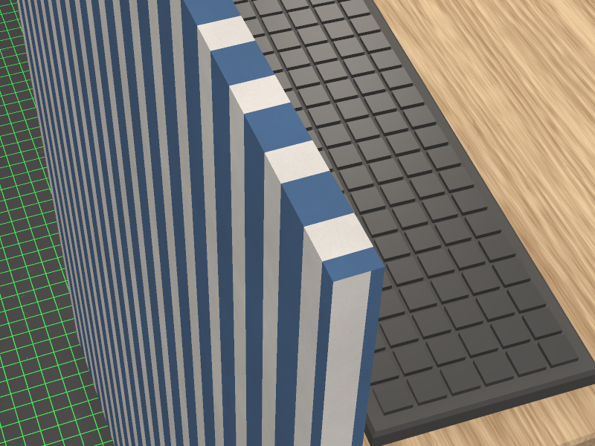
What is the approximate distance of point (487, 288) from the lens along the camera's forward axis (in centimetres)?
67.5

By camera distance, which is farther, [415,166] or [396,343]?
[415,166]

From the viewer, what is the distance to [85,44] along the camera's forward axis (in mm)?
847

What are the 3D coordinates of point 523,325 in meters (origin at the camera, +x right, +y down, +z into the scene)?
(0.123, 0.056, 0.662)

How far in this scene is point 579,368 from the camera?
0.64 metres

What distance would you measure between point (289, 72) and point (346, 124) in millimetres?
57

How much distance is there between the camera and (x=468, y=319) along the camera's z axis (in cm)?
66.0

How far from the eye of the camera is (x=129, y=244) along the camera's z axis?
90.5 centimetres

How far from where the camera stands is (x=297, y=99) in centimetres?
77.4

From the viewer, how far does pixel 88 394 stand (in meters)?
1.58

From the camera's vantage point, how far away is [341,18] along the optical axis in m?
0.83

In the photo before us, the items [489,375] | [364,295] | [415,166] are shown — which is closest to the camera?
[364,295]

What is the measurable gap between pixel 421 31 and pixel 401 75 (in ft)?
0.23

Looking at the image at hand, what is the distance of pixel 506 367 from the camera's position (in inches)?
25.18

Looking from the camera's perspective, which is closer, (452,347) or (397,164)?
(452,347)

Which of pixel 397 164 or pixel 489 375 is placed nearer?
pixel 489 375

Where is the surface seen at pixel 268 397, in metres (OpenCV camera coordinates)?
(-0.014, 0.083, 0.583)

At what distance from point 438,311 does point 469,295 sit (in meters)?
0.02

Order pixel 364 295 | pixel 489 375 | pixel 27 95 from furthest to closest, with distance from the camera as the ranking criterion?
pixel 27 95 > pixel 489 375 > pixel 364 295

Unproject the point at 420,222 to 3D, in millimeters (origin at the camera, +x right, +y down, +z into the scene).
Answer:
(71, 0, 706)

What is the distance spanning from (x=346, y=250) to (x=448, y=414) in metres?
0.21

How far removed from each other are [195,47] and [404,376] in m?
0.21
